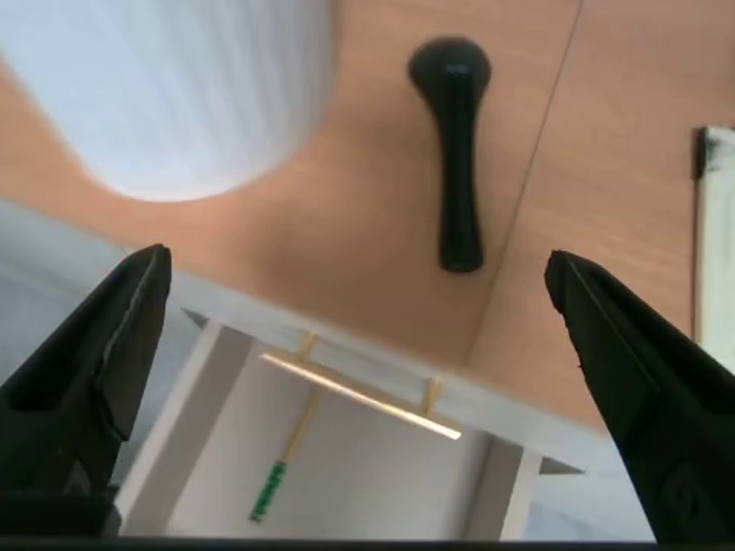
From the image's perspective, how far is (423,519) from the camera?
1.908 feet

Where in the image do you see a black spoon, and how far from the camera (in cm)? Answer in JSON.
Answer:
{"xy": [454, 153], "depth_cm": 25.9}

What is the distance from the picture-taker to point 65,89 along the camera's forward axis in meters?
0.169

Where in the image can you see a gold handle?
[359,394]

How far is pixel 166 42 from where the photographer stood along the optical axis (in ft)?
0.533

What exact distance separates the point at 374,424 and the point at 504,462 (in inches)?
6.24

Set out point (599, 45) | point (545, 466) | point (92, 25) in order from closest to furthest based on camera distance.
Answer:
point (92, 25)
point (599, 45)
point (545, 466)

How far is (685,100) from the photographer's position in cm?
30.7

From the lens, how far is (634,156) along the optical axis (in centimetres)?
28.9

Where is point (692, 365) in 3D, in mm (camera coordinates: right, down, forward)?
(58, 16, 94)

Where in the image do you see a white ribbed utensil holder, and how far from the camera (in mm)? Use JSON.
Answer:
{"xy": [169, 84], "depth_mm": 177}

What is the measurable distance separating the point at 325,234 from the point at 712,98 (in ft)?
0.800

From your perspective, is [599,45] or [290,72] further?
[599,45]

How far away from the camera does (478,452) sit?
61.4 centimetres

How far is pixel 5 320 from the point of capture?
98.0 centimetres

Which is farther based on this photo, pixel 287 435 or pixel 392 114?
pixel 287 435

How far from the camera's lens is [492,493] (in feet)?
1.745

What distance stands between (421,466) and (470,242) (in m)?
0.430

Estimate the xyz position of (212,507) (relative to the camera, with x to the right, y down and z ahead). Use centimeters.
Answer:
(-18.0, 26.9, 56.9)

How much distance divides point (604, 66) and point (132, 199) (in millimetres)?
287
